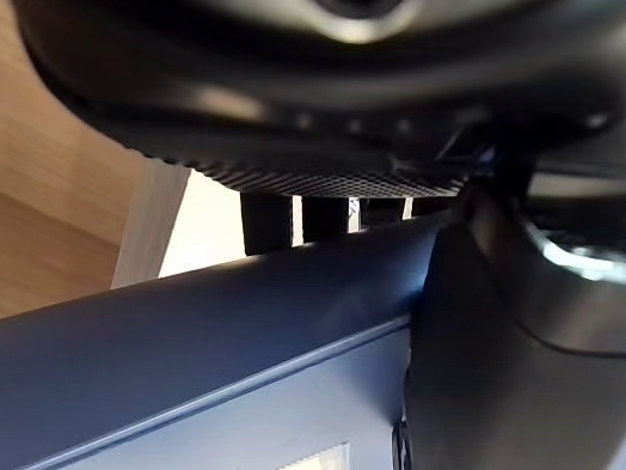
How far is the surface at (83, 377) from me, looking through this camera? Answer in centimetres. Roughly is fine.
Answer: 7 centimetres.
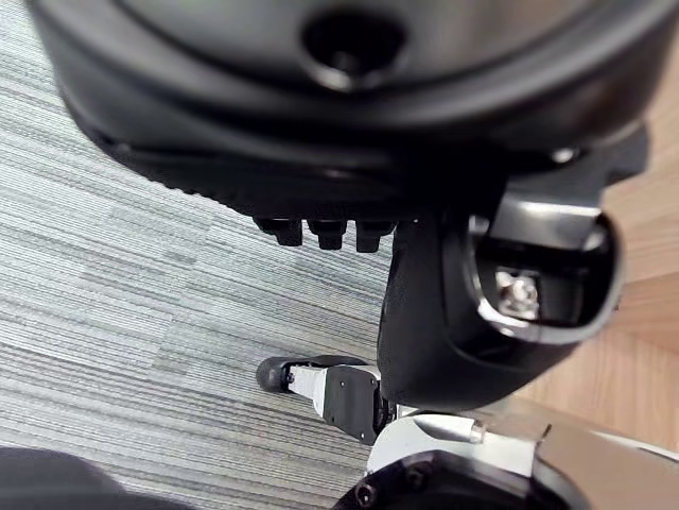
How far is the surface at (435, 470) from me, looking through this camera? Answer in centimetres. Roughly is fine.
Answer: 7 centimetres.
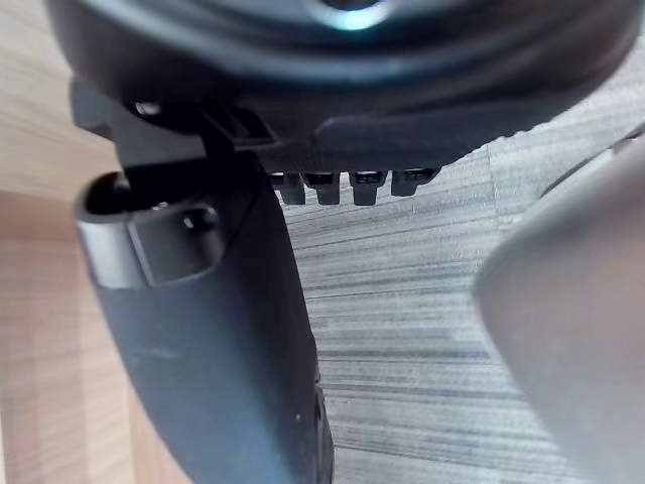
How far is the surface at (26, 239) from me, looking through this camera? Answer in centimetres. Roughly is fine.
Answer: 40 centimetres.
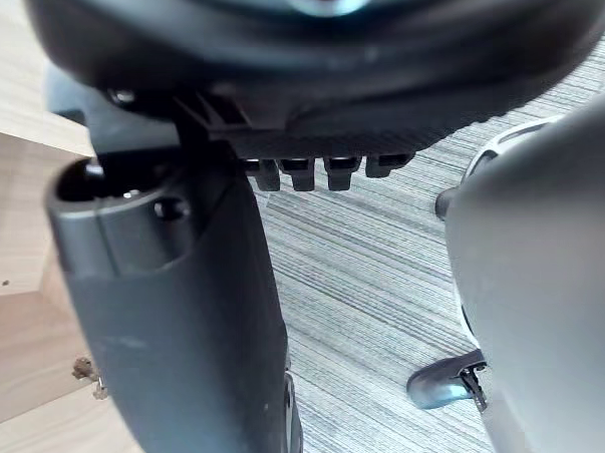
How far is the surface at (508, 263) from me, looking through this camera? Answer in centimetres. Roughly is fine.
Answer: 13 centimetres.
